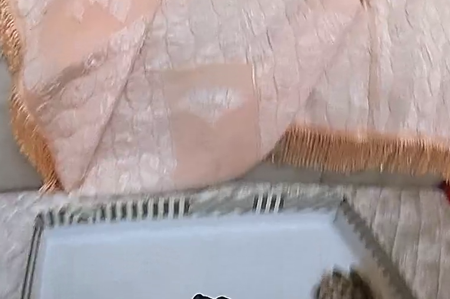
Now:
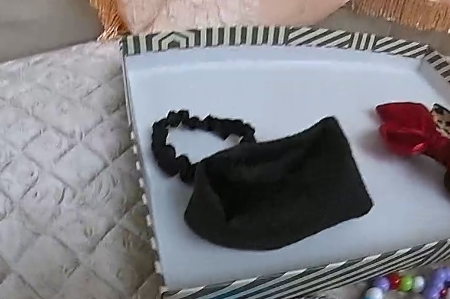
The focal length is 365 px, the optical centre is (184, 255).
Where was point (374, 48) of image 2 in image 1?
[280, 209]
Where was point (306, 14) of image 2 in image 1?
[223, 173]
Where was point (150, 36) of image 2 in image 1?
[63, 210]
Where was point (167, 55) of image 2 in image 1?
[76, 230]
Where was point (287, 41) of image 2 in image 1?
[187, 212]
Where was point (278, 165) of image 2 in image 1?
out of view
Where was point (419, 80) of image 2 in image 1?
[330, 234]
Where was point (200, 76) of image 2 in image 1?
[103, 249]
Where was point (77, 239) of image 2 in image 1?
out of view
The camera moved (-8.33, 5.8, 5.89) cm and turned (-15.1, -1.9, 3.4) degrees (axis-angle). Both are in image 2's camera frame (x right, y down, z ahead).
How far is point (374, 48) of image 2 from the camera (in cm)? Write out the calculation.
Match in image 1: (280, 209)
Lens distortion: too large to triangulate
Depth by eye: about 29.0 cm
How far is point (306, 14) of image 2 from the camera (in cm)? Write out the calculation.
Match in image 1: (223, 173)
Lens distortion: too large to triangulate
Depth by eye: about 31.5 cm
